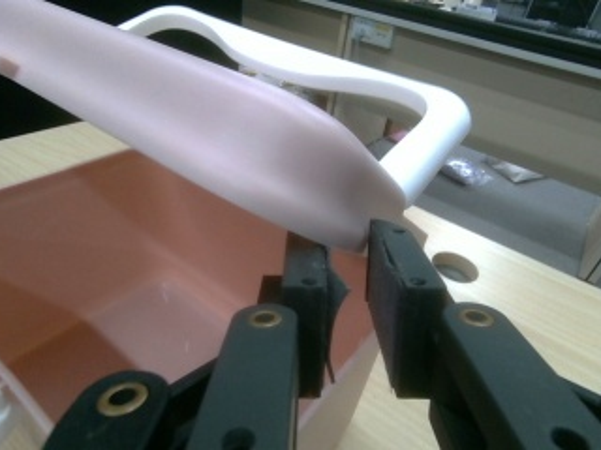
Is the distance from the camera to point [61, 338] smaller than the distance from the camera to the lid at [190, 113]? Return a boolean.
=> False
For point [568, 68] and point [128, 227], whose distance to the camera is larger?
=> point [568, 68]
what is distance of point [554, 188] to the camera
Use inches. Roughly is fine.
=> 83
